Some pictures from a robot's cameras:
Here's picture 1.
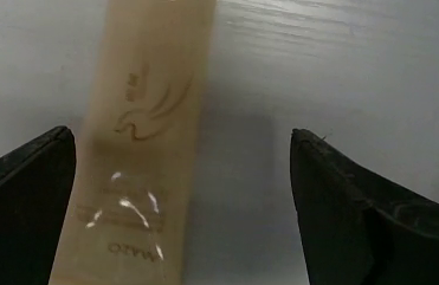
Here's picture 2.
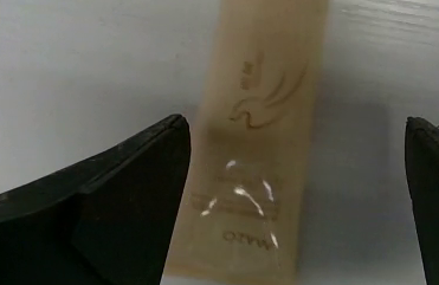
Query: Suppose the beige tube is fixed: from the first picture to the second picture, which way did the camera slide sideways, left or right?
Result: left
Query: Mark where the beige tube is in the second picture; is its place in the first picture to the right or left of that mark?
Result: left
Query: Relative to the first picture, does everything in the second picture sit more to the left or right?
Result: right
